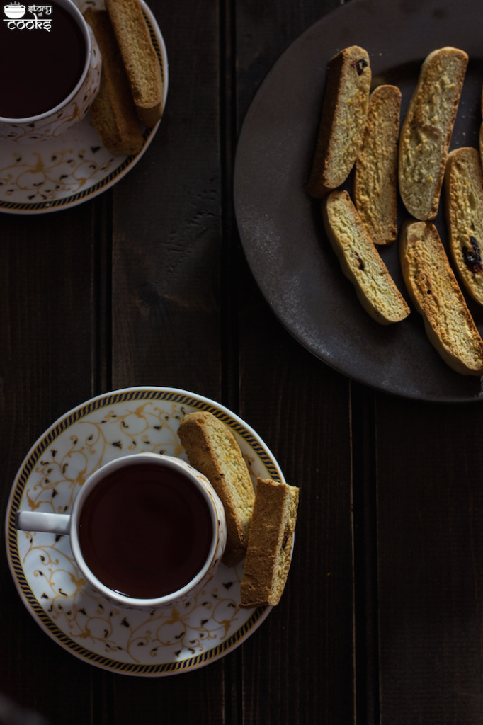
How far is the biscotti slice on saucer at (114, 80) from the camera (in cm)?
79.4
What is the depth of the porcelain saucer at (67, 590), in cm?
77.0
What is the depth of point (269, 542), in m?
0.765
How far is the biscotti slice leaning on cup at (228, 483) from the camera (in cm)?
76.8
